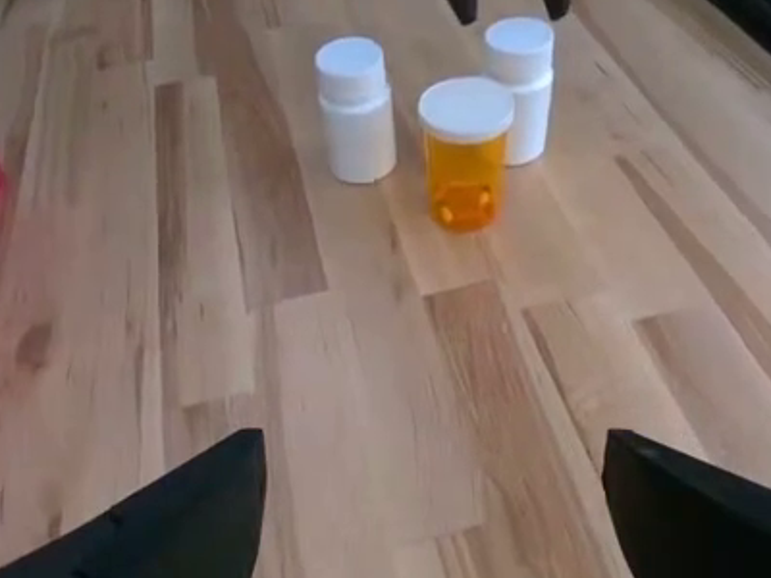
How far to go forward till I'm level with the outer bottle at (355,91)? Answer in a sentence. The approach depth from the fingertips to the outer bottle at (355,91) is about 24.9 cm.
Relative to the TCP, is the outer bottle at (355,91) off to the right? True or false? False.
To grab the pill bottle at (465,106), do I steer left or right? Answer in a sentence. Horizontally, the pill bottle at (465,106) is offset from the gripper to the right.
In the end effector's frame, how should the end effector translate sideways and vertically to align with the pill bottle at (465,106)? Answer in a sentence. In the gripper frame, pointing the fingers straight at the pill bottle at (465,106) calls for a shift of 2.8 cm to the right and 5.8 cm up.
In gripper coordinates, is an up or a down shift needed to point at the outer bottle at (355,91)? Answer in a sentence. In the gripper frame, the vertical direction toward the outer bottle at (355,91) is up.
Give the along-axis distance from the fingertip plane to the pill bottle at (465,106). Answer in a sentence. The forward distance from the fingertips along the gripper's axis to the pill bottle at (465,106) is 22.0 cm.
